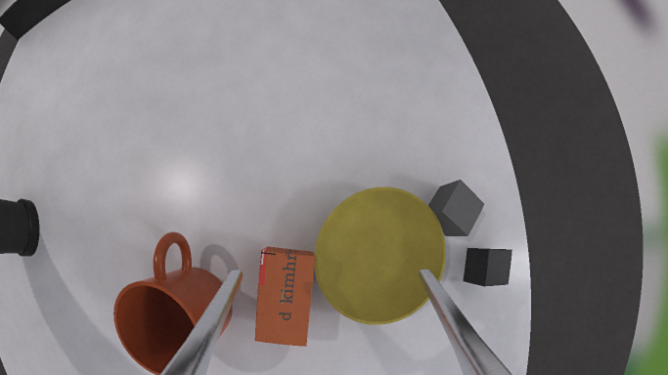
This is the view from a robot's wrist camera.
1. Alignment to the mug, two components please: lateral and vertical.
169 mm to the left, 93 mm down
2. How far should you strafe to line up with the block at pixel x=487, y=267?
169 mm to the right
3. Relative to my gripper, is the point at x=291, y=116 on the left or the right?
left
4. Aligning with the box at pixel x=284, y=296. Lateral correction? Vertical correction?
36 mm to the left, 54 mm down
